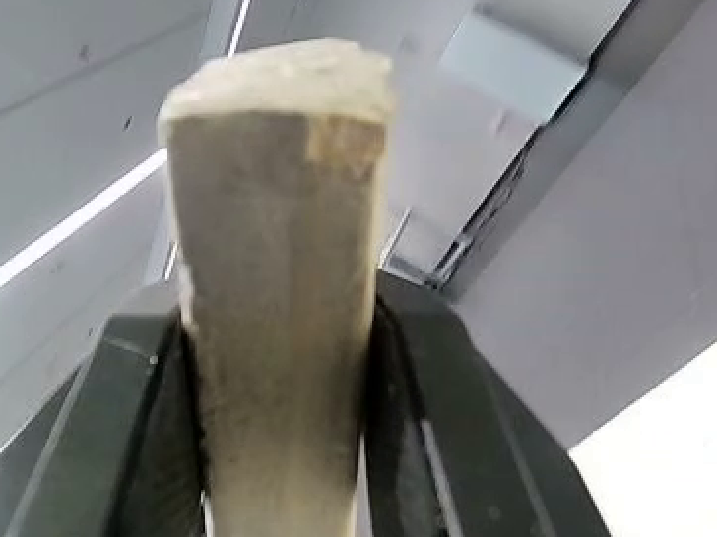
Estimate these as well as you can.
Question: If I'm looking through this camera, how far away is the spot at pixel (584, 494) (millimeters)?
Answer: about 63mm

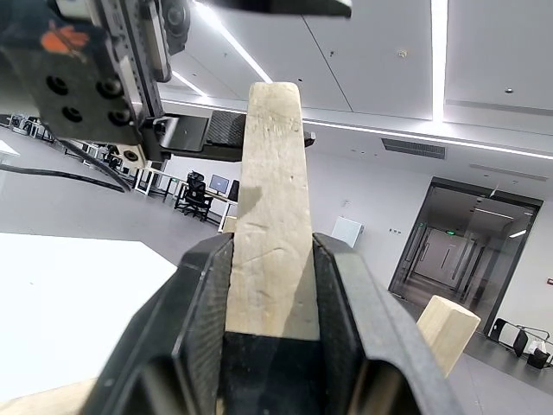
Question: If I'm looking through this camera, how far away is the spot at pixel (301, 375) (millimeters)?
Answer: about 74mm

